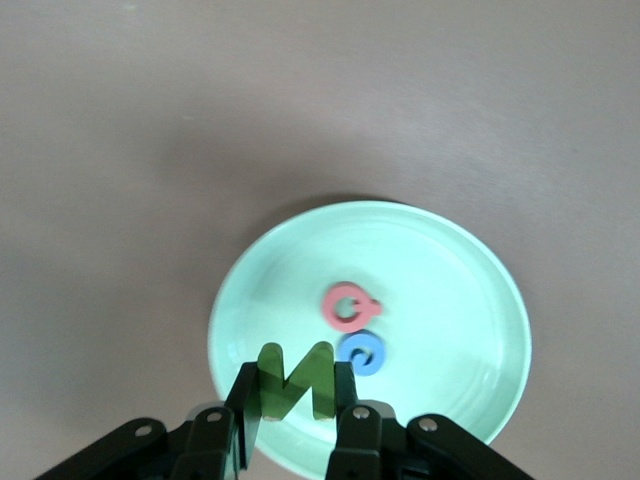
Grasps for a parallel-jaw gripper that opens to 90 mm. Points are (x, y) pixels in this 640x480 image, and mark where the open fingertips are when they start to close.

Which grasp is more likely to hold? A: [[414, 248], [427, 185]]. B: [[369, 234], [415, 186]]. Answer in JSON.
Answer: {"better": "A", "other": "slips"}

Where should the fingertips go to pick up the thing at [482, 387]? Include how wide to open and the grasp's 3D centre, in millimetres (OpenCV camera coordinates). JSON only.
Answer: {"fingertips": [[390, 178], [393, 242]], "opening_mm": 39, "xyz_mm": [42, -19, 234]}

